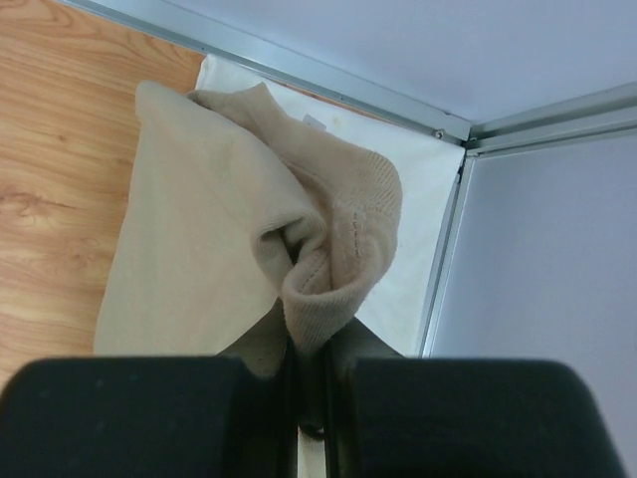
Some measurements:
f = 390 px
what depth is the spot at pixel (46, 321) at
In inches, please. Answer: 11.4 in.
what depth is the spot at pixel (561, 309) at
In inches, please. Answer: 12.7 in.
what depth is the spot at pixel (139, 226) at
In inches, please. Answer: 11.8 in.
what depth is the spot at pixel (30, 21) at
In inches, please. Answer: 10.7 in.
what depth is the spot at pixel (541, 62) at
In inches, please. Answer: 11.3 in.
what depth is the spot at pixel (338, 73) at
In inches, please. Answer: 14.4 in.
